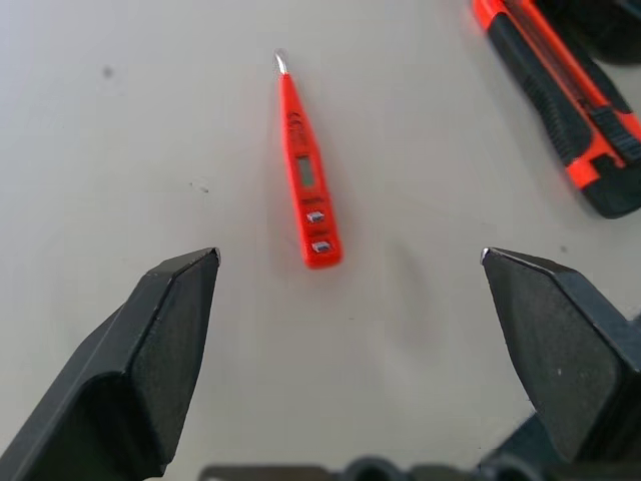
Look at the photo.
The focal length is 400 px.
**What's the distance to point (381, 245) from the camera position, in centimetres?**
15.5 centimeters

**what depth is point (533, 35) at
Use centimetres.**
18.2 centimeters

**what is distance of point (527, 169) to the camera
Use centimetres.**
16.8 centimeters

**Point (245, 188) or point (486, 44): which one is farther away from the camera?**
point (486, 44)

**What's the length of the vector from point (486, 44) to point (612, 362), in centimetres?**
17.3 centimeters

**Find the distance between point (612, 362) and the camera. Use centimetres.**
6.0 centimeters

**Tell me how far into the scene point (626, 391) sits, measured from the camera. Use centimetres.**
6.0 centimeters

